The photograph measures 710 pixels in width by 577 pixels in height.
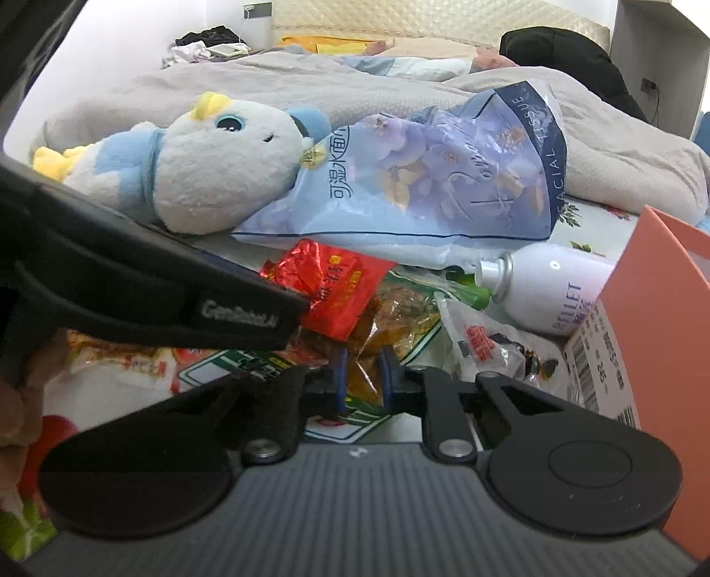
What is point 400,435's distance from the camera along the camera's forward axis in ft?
0.440

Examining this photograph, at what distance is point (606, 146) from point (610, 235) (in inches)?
10.28

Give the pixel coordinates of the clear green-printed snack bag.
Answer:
[377, 329]

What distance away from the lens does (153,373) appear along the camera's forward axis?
0.160m

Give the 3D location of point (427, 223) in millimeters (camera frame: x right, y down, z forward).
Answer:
(50, -38, 240)

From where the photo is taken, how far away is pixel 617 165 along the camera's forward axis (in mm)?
349

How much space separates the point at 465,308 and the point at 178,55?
1790 mm

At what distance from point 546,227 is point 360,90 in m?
0.289

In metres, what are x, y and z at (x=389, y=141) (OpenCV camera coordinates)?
(0.022, -0.102, 0.237)

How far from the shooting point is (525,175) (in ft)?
0.667

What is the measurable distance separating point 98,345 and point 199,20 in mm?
2073

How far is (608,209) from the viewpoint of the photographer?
350mm

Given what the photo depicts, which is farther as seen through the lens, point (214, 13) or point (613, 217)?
point (214, 13)

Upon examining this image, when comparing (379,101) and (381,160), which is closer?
(381,160)

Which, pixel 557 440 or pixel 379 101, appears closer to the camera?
pixel 557 440

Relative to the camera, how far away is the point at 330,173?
234 mm

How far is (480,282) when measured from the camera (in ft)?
0.662

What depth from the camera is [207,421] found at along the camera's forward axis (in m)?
0.062
